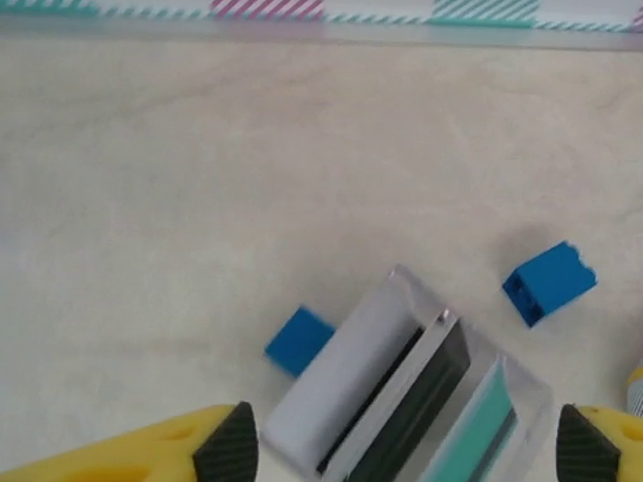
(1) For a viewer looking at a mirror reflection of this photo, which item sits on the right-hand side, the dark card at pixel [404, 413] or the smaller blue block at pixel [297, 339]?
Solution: The smaller blue block.
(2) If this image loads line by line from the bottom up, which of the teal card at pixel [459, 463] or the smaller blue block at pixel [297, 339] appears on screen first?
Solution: The teal card.
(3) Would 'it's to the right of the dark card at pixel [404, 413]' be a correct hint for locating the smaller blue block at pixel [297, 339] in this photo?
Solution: No.
